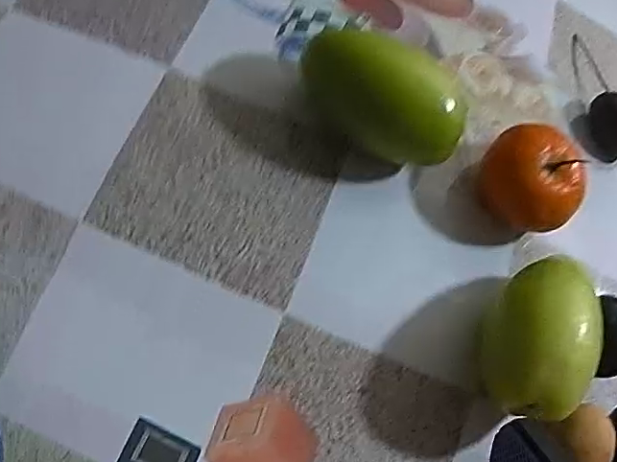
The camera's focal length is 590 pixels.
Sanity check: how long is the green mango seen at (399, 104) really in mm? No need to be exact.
55
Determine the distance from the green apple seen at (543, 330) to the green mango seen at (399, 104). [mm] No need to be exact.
77
